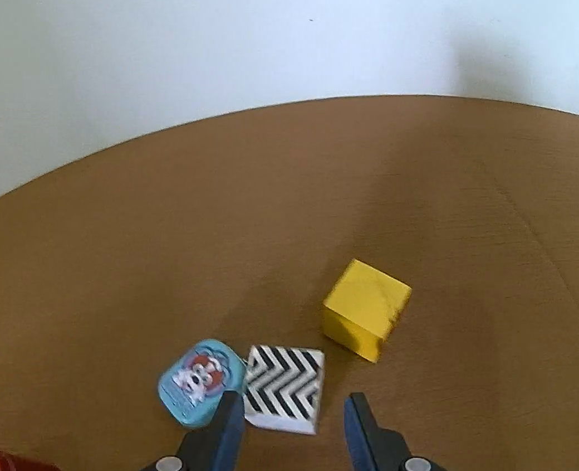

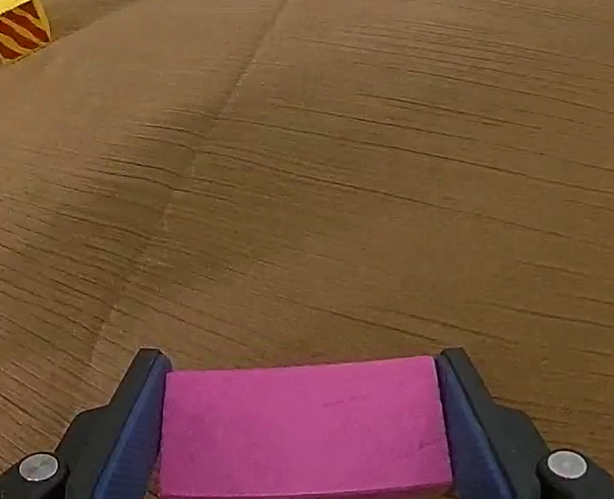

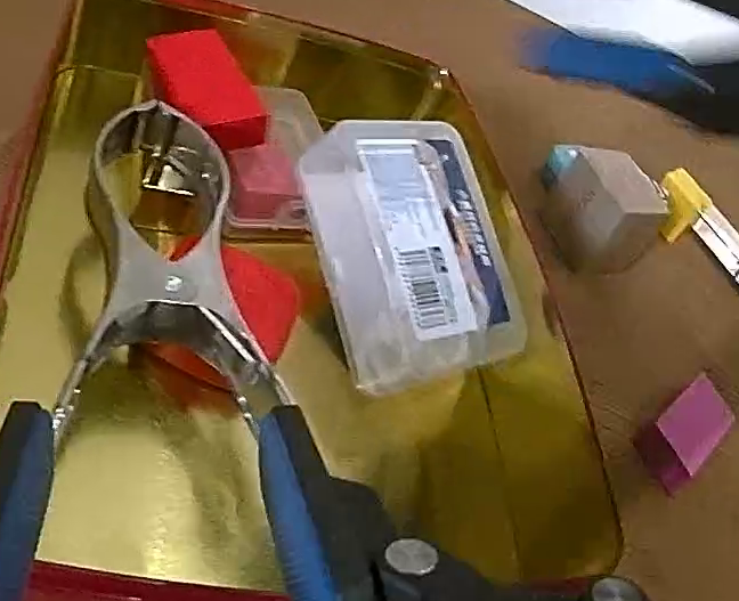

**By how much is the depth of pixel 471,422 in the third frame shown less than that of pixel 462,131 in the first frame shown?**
81 millimetres.

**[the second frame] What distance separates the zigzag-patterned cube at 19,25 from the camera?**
244 millimetres.

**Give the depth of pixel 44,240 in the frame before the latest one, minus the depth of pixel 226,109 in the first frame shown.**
-176 millimetres.

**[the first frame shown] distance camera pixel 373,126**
356 millimetres.

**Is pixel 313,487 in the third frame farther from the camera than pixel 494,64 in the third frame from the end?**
No.

